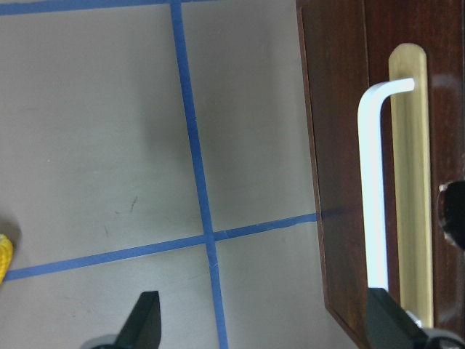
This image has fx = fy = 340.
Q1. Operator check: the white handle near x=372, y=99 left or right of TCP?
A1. Right.

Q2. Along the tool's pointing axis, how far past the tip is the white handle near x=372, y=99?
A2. 5cm.

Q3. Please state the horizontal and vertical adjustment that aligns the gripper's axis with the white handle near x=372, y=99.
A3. 7cm right and 10cm up.

